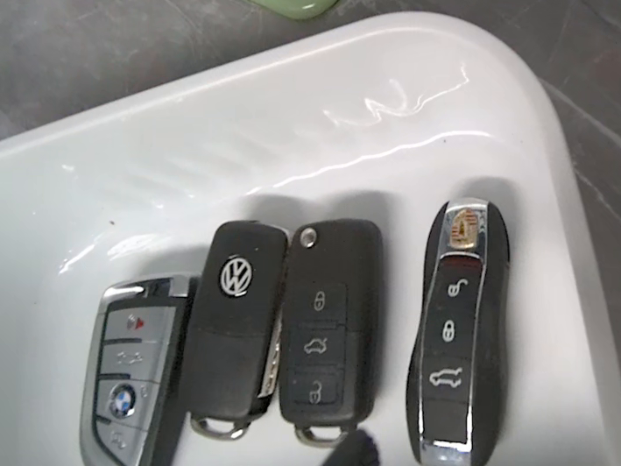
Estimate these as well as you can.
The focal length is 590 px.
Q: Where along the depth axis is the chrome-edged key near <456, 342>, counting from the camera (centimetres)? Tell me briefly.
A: The estimated depth of the chrome-edged key near <456, 342> from the camera is 18.9 cm.
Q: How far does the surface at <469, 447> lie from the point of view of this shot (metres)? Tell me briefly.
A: Relative to the camera, the surface at <469, 447> sits at a depth of 0.185 m.
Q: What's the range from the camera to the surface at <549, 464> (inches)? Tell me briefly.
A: The range from the camera to the surface at <549, 464> is 7.4 in.
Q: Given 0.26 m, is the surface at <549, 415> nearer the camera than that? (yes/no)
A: yes
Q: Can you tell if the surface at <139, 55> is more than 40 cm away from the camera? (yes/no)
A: no
